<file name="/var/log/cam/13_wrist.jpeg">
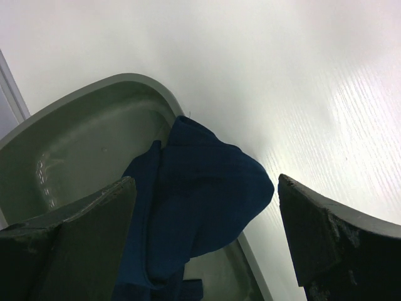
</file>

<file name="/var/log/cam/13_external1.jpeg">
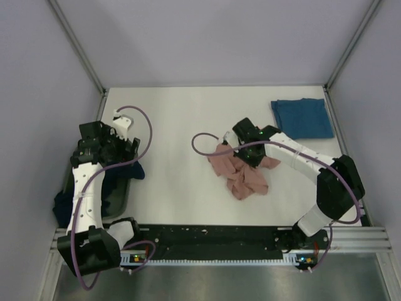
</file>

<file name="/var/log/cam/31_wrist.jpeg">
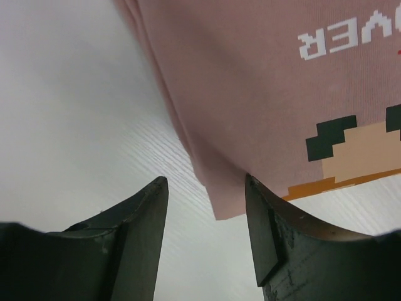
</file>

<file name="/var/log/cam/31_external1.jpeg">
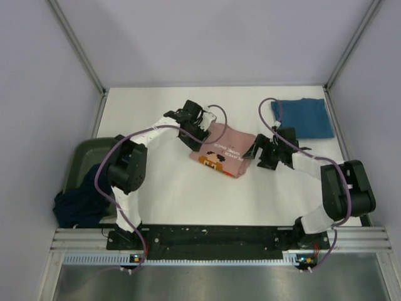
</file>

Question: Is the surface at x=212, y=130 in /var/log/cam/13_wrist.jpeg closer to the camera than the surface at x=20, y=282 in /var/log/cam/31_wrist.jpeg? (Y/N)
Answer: N

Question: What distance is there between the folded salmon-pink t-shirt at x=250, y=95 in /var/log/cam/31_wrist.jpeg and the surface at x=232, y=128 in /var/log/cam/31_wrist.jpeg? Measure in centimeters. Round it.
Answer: 2 centimeters

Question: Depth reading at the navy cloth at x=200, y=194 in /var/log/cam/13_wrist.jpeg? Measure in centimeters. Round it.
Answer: 23 centimeters

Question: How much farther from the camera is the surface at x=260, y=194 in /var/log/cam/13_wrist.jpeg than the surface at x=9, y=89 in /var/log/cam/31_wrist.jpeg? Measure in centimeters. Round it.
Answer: 7 centimeters

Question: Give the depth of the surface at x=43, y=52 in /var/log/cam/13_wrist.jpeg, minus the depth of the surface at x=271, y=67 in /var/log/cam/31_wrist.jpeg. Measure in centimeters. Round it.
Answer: 19 centimeters

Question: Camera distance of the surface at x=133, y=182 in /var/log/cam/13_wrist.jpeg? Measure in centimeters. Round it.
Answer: 15 centimeters

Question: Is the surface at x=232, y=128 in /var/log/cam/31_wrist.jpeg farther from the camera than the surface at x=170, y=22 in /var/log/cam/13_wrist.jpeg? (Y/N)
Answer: N

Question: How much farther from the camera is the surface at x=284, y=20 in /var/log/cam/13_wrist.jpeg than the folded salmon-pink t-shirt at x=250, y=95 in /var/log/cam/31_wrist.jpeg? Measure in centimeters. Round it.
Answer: 14 centimeters

